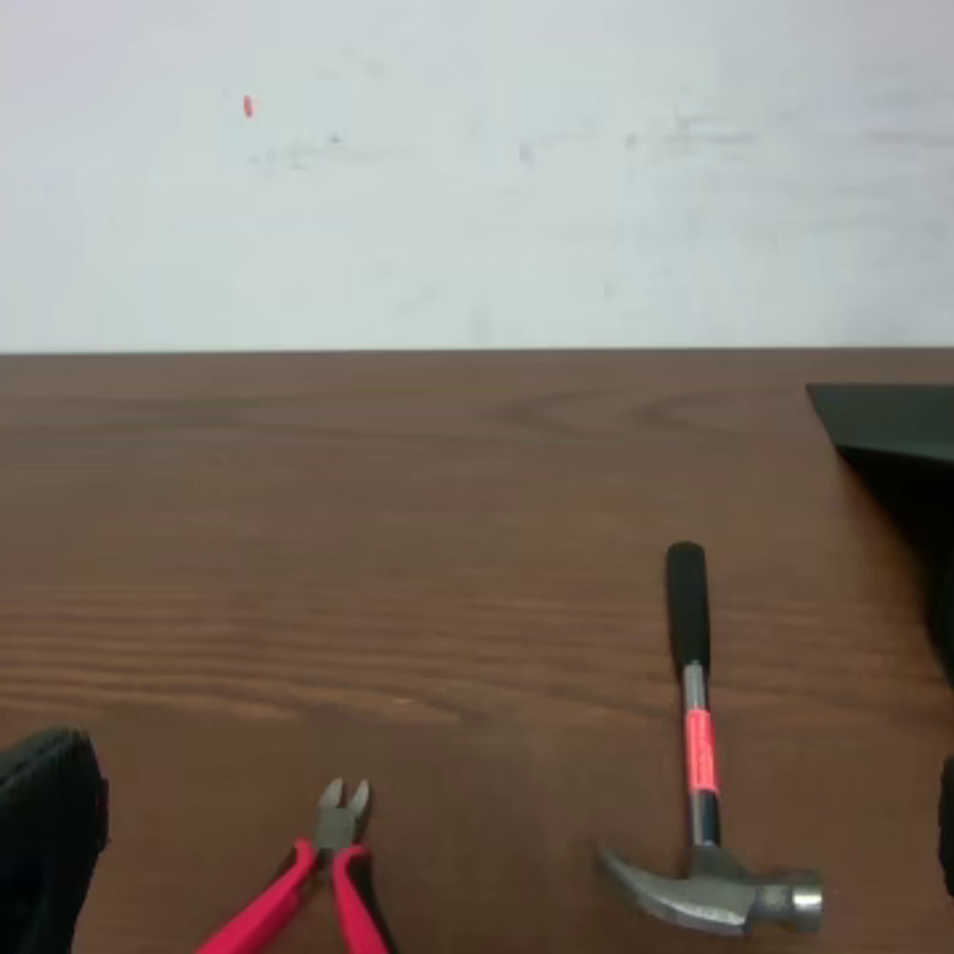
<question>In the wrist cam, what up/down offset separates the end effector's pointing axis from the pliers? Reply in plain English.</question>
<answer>You need 0.148 m down.</answer>
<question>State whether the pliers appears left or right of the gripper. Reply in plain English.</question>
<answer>My answer: left.</answer>
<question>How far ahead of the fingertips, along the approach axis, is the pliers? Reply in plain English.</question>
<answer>Close to 0.095 m.</answer>
